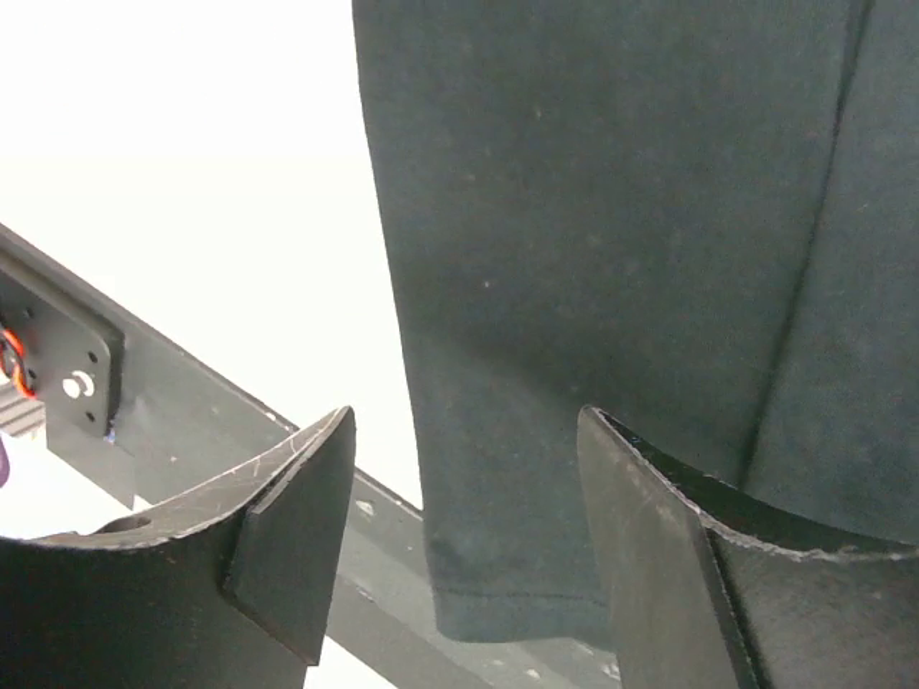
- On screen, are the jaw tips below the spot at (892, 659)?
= no
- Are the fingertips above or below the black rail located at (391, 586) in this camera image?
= above
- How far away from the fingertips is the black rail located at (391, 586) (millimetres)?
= 143
